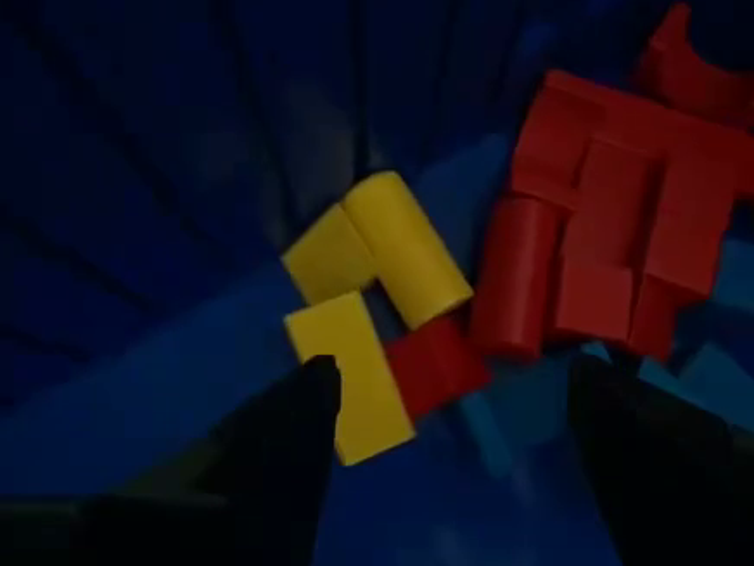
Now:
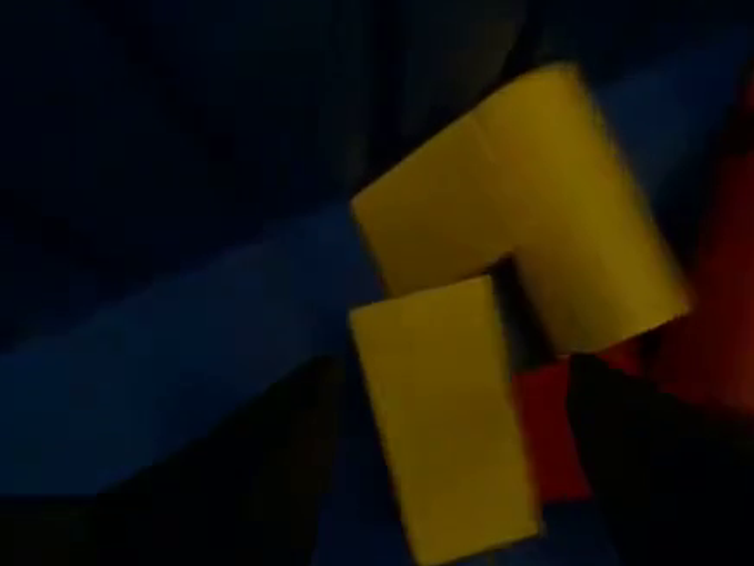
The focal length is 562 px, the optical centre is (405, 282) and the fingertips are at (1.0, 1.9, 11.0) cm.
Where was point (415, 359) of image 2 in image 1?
[325, 339]
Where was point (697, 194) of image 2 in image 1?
[486, 227]
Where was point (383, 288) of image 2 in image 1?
[305, 304]
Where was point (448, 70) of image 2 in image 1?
[319, 179]
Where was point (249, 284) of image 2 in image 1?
[225, 313]
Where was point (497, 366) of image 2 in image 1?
[373, 340]
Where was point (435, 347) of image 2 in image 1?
[335, 332]
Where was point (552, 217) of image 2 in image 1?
[391, 253]
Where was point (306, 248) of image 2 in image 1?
[257, 287]
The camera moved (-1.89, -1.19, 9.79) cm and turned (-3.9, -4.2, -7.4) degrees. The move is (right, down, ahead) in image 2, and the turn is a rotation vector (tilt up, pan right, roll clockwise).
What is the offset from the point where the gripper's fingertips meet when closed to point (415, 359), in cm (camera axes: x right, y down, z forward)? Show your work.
Same point in image 1: (325, 339)
Lens distortion: small
With the camera's turn undone = (325, 339) rotated by (3.9, 4.2, 7.4) degrees = (363, 292)
Parallax in y = 292 - 359 = -67 px
Pixels from centre = 292 - 282 = 10 px
Depth = (focal length * move down - pixels from centre * move ahead) / parallax = (562 * (-1.19) - 10 * 9.79) / (-67) = (-668.78 - 97.9) / (-67) = -766.68 / (-67) = 11.4 cm
Right of the camera = (x - centre x) * depth / focal length = (415 - 405) * 11.4 / 562 = 0.2 cm
Down from the camera = (y - centre y) * depth / focal length = (359 - 282) * 11.4 / 562 = 1.6 cm
From the fingertips = (right, down, depth) - fingertips = (0.2, 1.6, 11.4) - (1.0, 1.9, 11.0) = (-0.8, -0.3, 0.4) cm
Between the fingers? maybe
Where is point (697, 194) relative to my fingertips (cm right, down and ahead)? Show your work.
Same point in image 1: (486, 227)
Lens distortion: small
With the camera's turn undone = (486, 227) rotated by (3.9, 4.2, 7.4) degrees = (538, 201)
Parallax in x = 538 - 697 = -159 px
Pixels from centre = 538 - 405 = 133 px
Depth = (focal length * move right - pixels from centre * move ahead) / parallax = (562 * (-1.89) - 133 * 9.79) / (-159) = (-1062.18 - 1302.07) / (-159) = -2364.25 / (-159) = 14.9 cm
Right of the camera = (x - centre x) * depth / focal length = (697 - 405) * 14.9 / 562 = 7.7 cm
Down from the camera = (y - centre y) * depth / focal length = (194 - 282) * 14.9 / 562 = -2.3 cm
From the fingertips = (right, down, depth) - fingertips = (7.7, -2.3, 14.9) - (1.0, 1.9, 11.0) = (6.7, -4.2, 3.9) cm
Between the fingers? no
